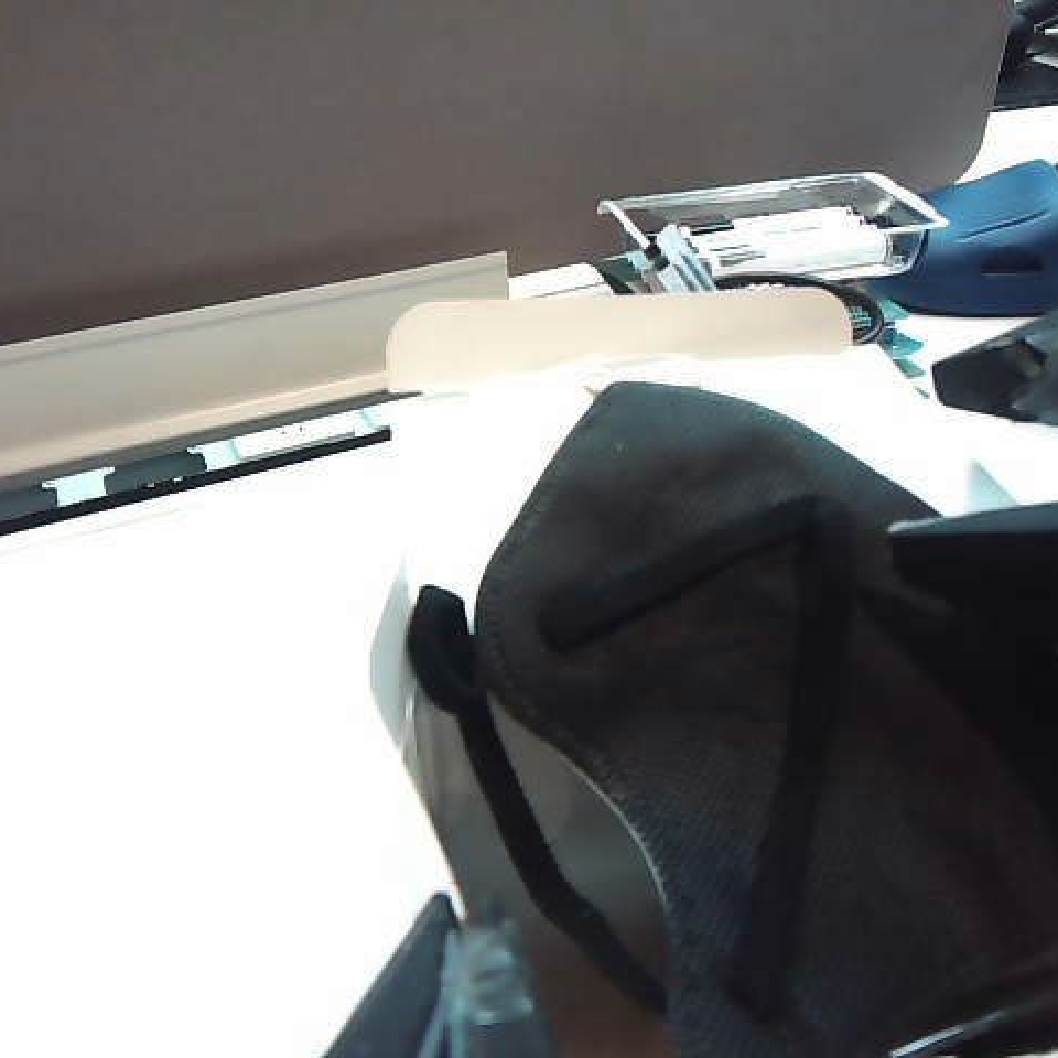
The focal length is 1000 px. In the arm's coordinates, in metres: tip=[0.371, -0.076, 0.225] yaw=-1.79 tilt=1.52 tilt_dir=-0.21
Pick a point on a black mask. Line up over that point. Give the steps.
Black mask: at (783, 706)
Spot straight below the gripper: below the picture
Error right in the picture ≈ 0.040 m
Error up in the picture ≈ 0.053 m
Picture right, in the arm's axes = (cos(yaw), sin(yaw)) = (cos(-1.79), sin(-1.79)) = (-0.217, -0.976)
Picture up, in the arm's axes = (-sin(yaw), cos(yaw)) = (0.976, -0.217)
Move = error right × picture right + error up × picture up = 0.040 × (-0.217, -0.976) + 0.053 × (0.976, -0.217) = (0.043, -0.051) m
Goal = tip + move = (0.371, -0.076) + (0.043, -0.051) = (0.414, -0.127) m
Distance to move = √(0.043² + (-0.051)²) = 0.067 m
Lined up already (within 0.02 m)? 0.067 ≥ 0.02, so no
